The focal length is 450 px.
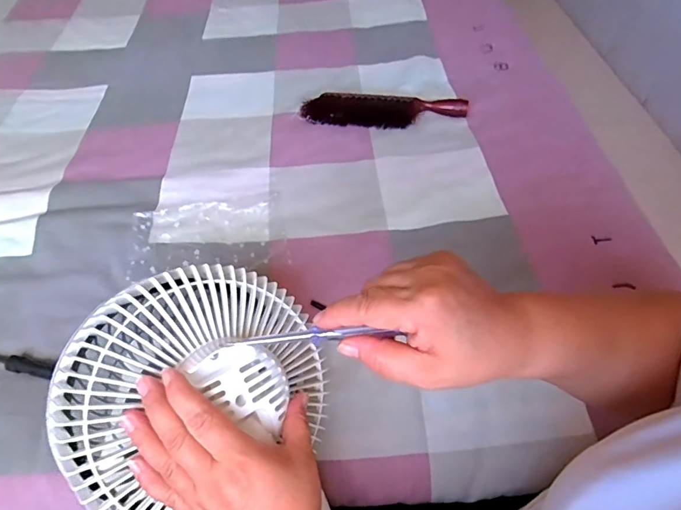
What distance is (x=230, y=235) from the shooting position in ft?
2.075

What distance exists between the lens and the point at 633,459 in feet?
0.764

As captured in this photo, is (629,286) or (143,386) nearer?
(143,386)

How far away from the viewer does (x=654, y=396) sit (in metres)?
0.322

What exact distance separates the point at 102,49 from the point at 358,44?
540 millimetres

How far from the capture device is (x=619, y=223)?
613 millimetres

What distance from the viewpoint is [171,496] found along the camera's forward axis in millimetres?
300

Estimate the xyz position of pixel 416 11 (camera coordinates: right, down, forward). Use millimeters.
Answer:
(169, -545, 1012)

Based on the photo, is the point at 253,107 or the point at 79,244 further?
the point at 253,107

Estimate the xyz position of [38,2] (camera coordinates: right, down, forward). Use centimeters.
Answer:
(-75.9, -63.5, 112.6)

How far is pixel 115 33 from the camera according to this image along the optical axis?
1.032m

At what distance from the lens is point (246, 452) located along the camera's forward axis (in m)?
0.293

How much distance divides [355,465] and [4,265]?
53.5cm

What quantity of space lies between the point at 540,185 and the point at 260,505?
22.74 inches

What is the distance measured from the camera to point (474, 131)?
75.5 centimetres

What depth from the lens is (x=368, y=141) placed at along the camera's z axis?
74.1 cm

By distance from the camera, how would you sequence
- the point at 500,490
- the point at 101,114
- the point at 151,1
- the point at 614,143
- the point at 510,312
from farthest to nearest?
the point at 614,143
the point at 151,1
the point at 101,114
the point at 500,490
the point at 510,312

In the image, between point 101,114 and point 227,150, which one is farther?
point 101,114

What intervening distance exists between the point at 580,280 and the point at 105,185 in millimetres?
685

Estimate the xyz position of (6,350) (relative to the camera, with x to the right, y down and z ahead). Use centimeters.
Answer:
(-39.8, 11.4, 53.4)

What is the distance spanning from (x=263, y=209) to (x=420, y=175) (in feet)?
0.793

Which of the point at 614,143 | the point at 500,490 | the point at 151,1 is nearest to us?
the point at 500,490

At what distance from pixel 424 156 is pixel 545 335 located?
0.481m
